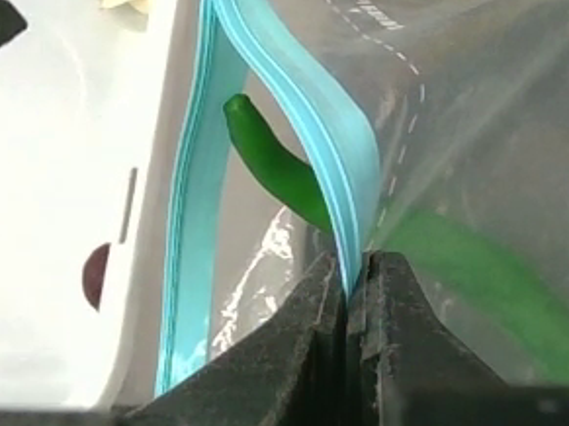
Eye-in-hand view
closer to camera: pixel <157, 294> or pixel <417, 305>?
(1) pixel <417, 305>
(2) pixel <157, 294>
(1) pixel <417, 305>
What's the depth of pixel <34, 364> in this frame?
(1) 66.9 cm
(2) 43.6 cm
(1) 66.9 cm
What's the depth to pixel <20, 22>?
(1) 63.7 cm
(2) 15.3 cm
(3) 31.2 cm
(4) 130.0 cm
(3) 31.2 cm
